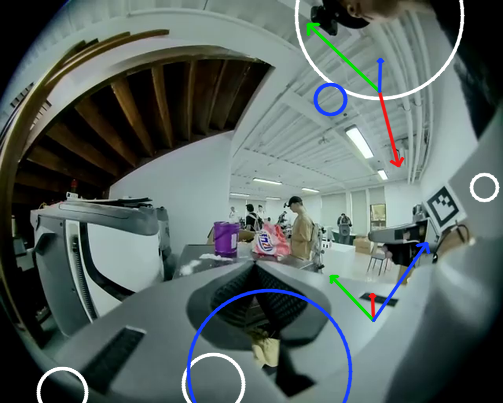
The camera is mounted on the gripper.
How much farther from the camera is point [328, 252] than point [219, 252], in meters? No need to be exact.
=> 1.7
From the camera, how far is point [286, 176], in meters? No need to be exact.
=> 4.0
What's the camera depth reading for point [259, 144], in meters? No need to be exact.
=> 2.4
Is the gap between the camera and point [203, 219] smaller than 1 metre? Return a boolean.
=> false
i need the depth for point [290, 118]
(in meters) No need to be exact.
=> 1.6
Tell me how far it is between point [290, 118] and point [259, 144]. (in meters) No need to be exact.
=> 0.9
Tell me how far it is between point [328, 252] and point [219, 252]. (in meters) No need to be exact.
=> 2.8
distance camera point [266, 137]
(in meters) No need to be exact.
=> 2.2
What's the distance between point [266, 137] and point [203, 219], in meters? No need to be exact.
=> 1.9
